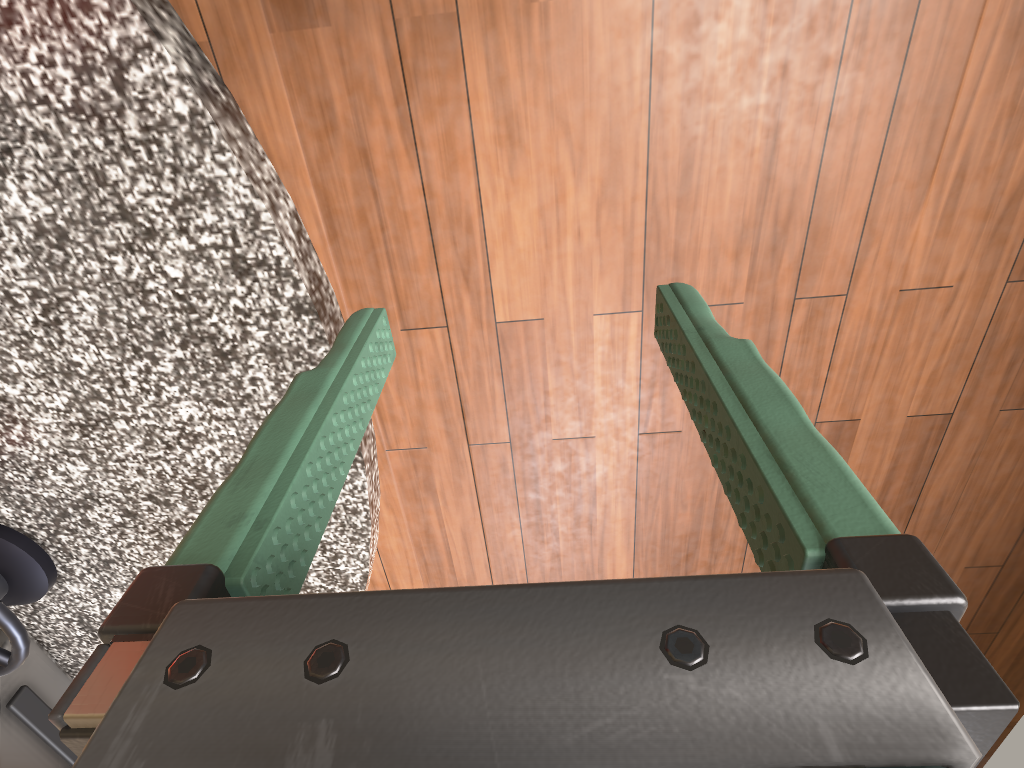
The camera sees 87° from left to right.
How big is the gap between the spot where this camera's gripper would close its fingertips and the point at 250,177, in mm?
367

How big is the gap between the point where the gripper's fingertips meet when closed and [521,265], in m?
1.234

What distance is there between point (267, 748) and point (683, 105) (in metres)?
1.348

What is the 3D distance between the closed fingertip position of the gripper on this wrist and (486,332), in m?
1.311

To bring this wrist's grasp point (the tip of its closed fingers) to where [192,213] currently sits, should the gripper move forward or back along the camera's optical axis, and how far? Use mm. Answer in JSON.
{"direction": "forward", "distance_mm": 275}

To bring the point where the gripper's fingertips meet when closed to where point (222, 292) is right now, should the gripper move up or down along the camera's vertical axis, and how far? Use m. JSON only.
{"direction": "up", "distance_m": 0.061}

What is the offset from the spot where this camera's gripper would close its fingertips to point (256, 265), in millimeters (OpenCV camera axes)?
(-222, -82, 298)

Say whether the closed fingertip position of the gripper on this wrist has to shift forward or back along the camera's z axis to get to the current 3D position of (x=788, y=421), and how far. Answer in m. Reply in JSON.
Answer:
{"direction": "back", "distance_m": 0.068}

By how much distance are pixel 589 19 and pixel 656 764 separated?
130.6cm

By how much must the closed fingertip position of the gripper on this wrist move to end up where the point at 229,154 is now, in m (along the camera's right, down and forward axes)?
(-0.220, -0.157, 0.251)

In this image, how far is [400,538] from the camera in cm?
190.4

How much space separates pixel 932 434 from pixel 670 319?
75.79 inches

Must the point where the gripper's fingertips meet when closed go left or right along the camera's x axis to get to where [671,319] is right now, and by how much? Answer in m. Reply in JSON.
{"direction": "right", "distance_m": 0.040}

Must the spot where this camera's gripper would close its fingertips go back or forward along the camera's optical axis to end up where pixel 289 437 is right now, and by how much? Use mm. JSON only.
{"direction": "back", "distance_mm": 58}

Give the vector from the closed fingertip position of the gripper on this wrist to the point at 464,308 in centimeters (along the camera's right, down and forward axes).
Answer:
(-12.8, -18.0, 126.7)

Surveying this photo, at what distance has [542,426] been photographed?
1.635m

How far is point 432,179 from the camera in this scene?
1262 mm

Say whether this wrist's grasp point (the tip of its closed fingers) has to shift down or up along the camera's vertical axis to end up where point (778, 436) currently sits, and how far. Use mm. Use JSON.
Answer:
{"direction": "down", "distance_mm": 29}

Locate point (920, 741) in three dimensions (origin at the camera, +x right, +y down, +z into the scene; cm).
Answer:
(3.4, 3.0, 4.6)

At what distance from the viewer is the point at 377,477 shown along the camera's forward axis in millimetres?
648
